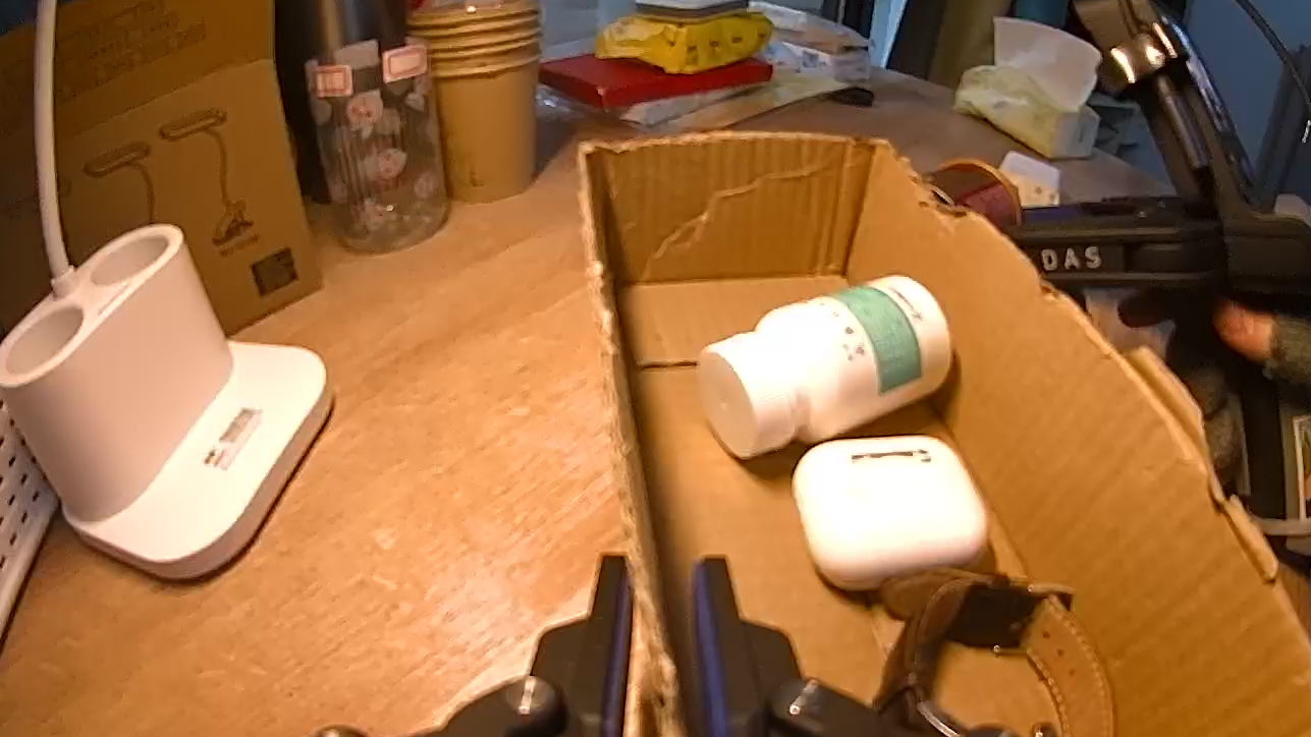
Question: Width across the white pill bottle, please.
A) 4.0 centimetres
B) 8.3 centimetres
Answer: A)

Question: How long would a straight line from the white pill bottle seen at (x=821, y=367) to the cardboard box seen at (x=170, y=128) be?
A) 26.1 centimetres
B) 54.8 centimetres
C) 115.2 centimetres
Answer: A)

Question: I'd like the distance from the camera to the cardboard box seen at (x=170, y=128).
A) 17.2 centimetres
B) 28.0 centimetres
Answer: A)

